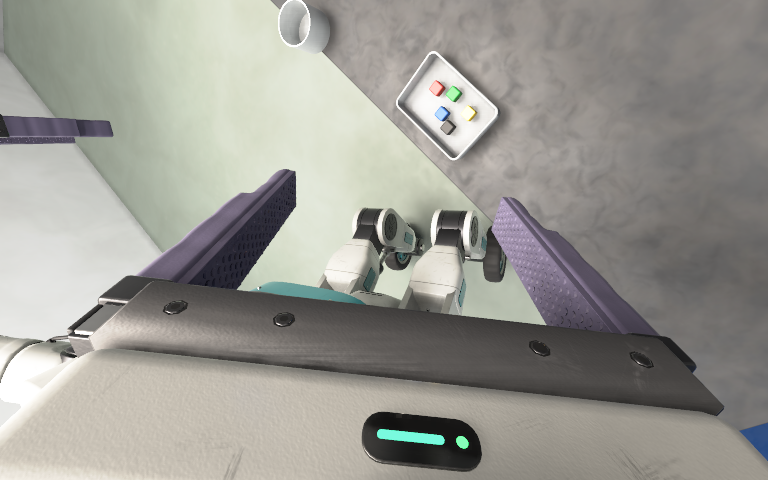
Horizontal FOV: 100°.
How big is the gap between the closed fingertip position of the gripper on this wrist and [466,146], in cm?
29.2

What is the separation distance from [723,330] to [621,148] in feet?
0.853

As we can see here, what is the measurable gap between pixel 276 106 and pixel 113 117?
156.2 centimetres

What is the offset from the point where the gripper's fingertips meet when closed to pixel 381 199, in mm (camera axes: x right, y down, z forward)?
(-20, -159, 1257)

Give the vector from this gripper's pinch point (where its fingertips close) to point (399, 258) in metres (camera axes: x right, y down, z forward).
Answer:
(0.056, 0.102, 1.136)

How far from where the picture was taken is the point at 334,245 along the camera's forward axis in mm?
1664

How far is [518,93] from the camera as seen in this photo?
0.434 meters

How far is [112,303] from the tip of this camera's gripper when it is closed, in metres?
0.152

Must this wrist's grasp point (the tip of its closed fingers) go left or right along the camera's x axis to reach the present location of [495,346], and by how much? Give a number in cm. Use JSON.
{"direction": "right", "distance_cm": 1.7}

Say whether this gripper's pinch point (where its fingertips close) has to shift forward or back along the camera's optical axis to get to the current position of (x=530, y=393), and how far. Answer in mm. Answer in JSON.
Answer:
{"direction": "back", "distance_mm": 143}

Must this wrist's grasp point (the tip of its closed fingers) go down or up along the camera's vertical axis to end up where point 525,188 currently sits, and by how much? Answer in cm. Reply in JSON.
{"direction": "up", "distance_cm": 4.9}

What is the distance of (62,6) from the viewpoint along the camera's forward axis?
221.0cm

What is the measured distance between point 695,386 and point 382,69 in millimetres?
540

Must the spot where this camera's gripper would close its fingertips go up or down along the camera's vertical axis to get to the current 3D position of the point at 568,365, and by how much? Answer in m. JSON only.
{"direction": "down", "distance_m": 0.052}

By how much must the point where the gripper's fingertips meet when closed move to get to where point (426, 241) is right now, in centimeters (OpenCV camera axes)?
(17.9, 3.1, 121.0)

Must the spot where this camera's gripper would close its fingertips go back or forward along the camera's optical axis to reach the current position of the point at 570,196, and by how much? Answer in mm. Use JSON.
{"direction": "forward", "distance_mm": 232}

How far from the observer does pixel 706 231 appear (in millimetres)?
383

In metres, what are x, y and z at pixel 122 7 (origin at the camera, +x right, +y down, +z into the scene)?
(-1.566, -1.393, 1.928)

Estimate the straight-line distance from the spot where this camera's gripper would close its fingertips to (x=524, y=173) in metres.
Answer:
0.322

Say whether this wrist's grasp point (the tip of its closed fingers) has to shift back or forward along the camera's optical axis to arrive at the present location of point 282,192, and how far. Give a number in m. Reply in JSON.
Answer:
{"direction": "back", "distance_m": 0.031}
